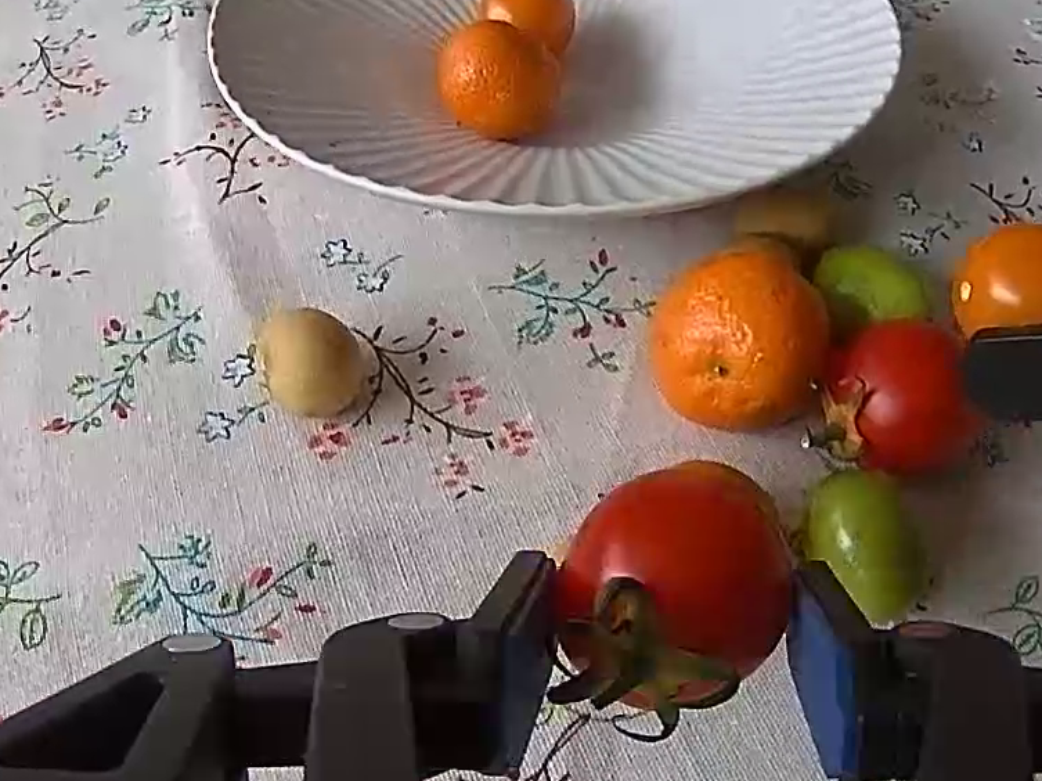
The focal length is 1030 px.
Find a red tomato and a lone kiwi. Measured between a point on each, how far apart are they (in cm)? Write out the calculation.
Red tomato: pixel (677, 573), depth ≈ 13.4 cm
Lone kiwi: pixel (307, 362), depth ≈ 22.7 cm
Offset across the image ≈ 8.8 cm
Depth offset = 22.7 - 13.4 = 9.3 cm
Straight-line distance = sqrt(offset across the image^2 + depth offset^2) = sqrt(8.8^2 + 9.3^2) = 12.8 cm
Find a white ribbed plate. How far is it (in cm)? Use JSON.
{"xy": [785, 6], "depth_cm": 33.0}
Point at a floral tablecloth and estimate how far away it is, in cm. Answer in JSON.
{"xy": [10, 255], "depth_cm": 26.1}
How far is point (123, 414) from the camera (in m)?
0.231
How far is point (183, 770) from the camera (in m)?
0.072
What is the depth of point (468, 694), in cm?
10.1
